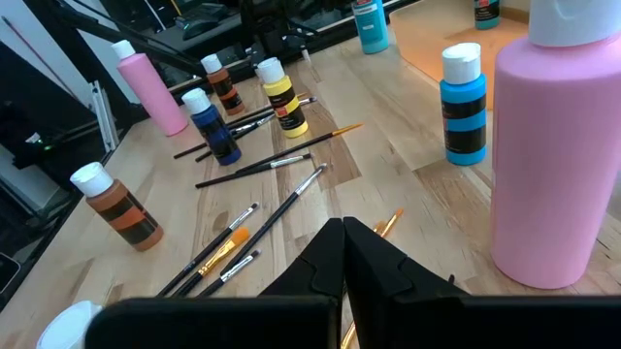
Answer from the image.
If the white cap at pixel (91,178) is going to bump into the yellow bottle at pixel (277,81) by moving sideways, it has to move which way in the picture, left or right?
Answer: right
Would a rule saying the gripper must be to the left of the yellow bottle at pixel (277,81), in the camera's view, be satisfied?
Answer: no
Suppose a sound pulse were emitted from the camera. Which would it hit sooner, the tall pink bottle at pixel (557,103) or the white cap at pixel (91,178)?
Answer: the tall pink bottle
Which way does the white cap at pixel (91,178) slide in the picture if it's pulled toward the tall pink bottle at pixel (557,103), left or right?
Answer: right
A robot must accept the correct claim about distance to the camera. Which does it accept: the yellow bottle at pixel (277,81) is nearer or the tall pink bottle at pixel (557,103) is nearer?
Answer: the tall pink bottle is nearer
